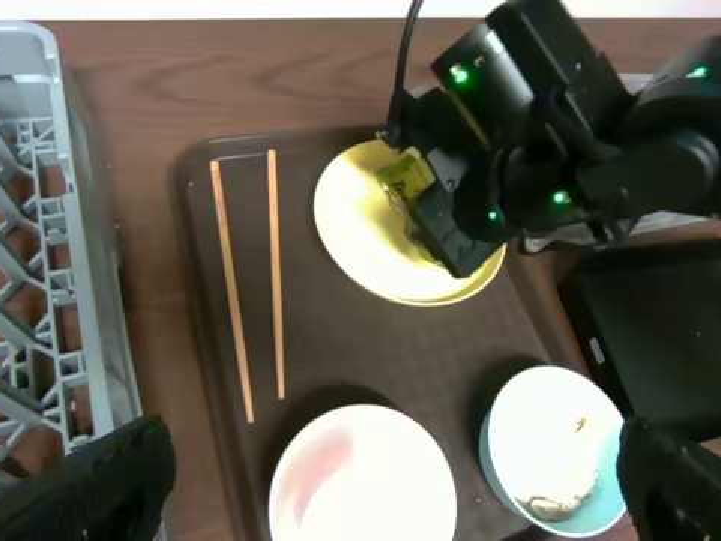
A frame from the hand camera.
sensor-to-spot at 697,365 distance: 0.457 m
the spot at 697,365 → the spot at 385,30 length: 0.521 m
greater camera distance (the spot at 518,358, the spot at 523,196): the spot at 518,358
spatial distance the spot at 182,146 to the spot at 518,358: 0.367 m
